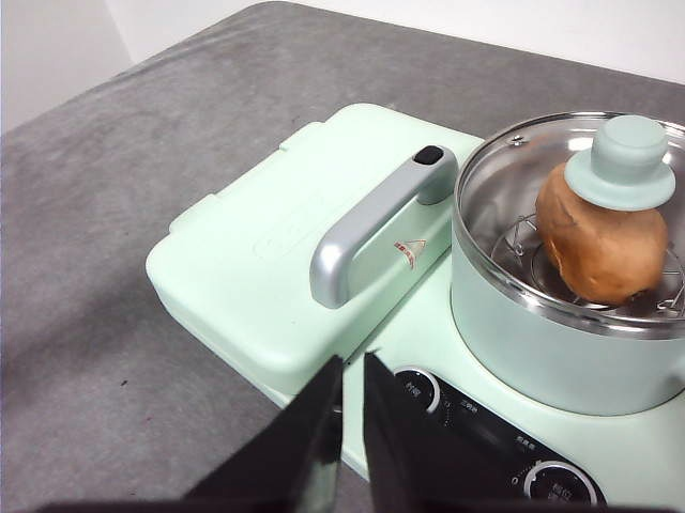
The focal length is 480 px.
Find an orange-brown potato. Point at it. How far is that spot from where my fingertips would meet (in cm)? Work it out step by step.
Where the fingertips would meet: pixel (354, 370), depth ≈ 12.3 cm
Orange-brown potato: pixel (607, 253), depth ≈ 25.2 cm
Ahead = object depth - fingertip depth = 25.2 - 12.3 = 12.9 cm
Right of the fingertips ≈ 13.2 cm
Down from the fingertips ≈ -3.0 cm
Distance = √(ahead² + right² + down²) = √(12.9² + 13.2² + (-3.0)²) = 18.7 cm
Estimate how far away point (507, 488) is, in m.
0.070
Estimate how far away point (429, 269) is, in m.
0.349
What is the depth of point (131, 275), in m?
0.466
